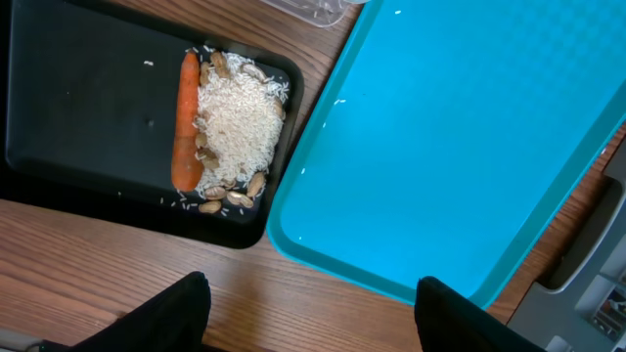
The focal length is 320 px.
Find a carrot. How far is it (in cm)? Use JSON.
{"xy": [188, 167], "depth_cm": 29.4}
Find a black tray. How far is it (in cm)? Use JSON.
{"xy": [90, 101], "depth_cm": 29.6}
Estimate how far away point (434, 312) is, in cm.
8.1
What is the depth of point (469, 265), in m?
0.388
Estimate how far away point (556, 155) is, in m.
0.356
